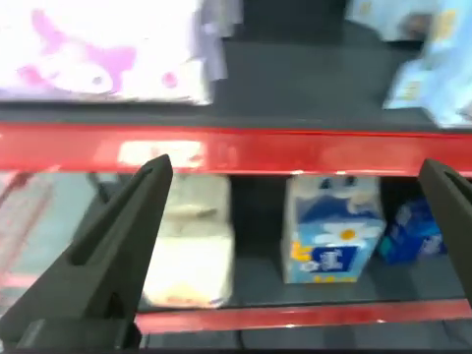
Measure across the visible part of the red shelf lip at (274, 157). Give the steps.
True span ≈ 3.8 cm
Edge pixels: (274, 130), (274, 173)
Span in the image = 173 - 130 = 43 px
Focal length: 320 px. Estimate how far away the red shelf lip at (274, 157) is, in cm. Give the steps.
Depth = focal length · true span / span in the image = 320 · 3.8 / 43 = 28.3 cm
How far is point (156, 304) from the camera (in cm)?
58.0
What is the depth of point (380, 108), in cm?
30.4
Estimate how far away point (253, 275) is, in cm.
63.7
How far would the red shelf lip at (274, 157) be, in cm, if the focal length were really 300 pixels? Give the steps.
Depth = focal length · true span / span in the image = 300 · 3.8 / 43 = 26.5 cm
